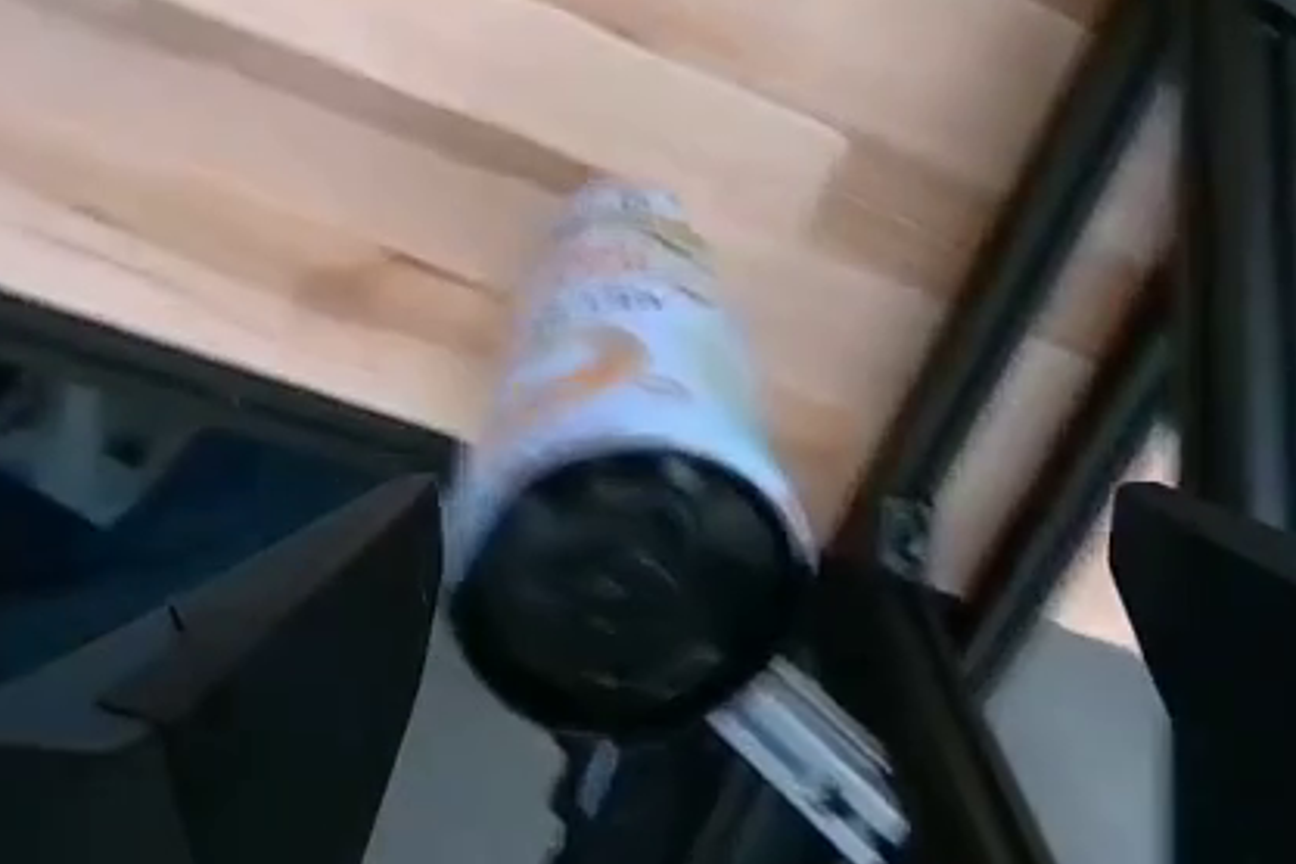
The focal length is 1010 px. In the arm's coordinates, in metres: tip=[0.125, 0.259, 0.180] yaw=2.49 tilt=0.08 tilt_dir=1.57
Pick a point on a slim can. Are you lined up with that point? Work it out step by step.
Slim can: pixel (620, 458)
Where the gripper would land: (707, 127)
Offset right in the image ≈ -0.021 m
Offset up in the image ≈ -0.012 m
Image right, in the arm's axes = (cos(yaw), sin(yaw)) = (cos(2.49), sin(2.49)) = (-0.795, 0.606)
Image up, in the arm's axes = (-sin(yaw), cos(yaw)) = (-0.606, -0.795)
Move = offset right × image right + offset up × image up = -0.021 × (-0.795, 0.606) + (-0.012) × (-0.606, -0.795) = (0.024, -0.003) m
Target = tip + move = (0.125, 0.259) + (0.024, -0.003) = (0.149, 0.256) m
Length of the move = √(0.024² + (-0.003)²) = 0.024 m
Lined up (within 0.02 m)? 0.024 ≥ 0.02, so no
